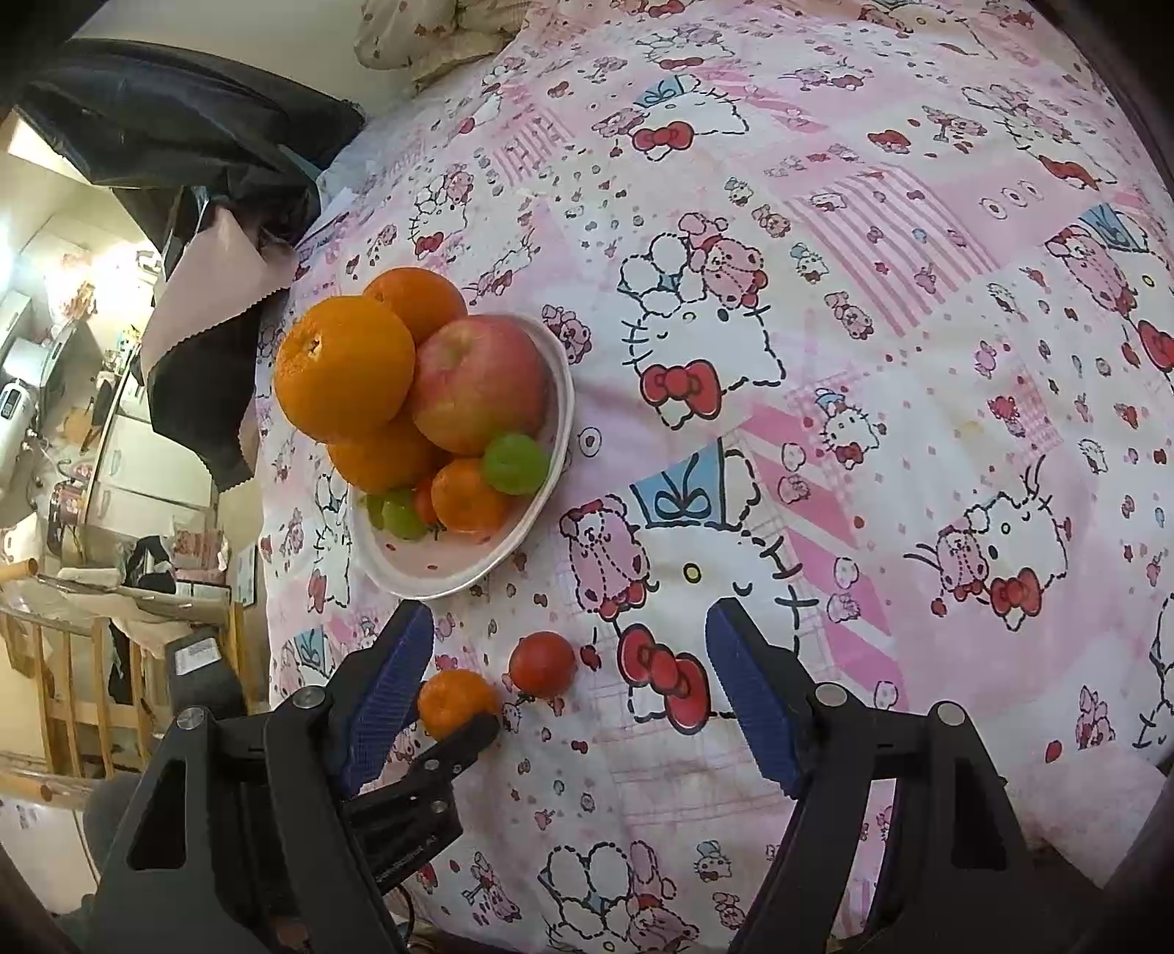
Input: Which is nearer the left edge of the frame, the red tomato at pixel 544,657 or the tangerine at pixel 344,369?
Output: the tangerine
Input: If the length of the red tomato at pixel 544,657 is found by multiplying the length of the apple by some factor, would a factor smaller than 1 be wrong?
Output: no
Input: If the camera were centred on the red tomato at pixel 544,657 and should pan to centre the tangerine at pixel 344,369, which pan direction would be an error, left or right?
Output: right
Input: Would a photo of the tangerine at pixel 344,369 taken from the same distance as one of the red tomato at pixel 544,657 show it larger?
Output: yes
